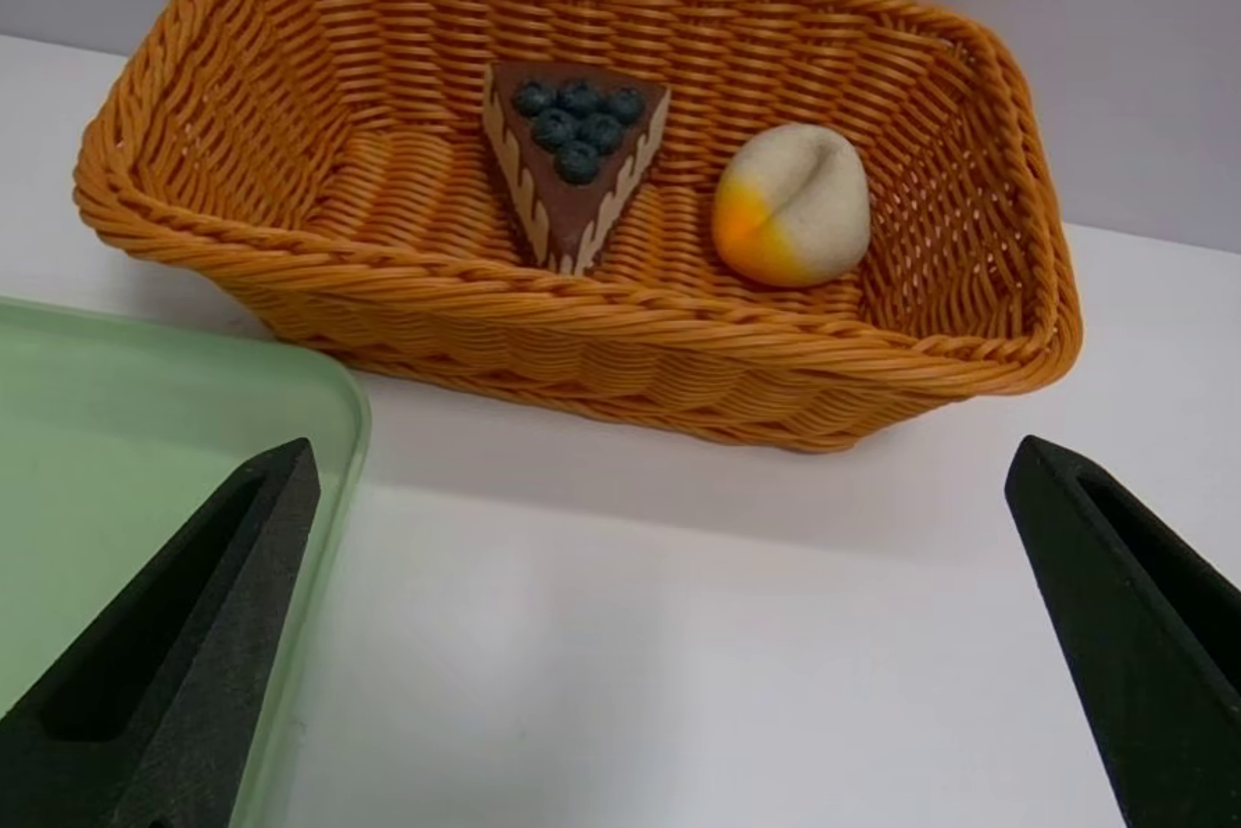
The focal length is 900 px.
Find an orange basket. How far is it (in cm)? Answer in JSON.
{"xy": [281, 171], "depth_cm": 34.3}
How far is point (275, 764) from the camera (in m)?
0.255
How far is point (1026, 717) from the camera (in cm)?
29.2
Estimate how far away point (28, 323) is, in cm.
31.8
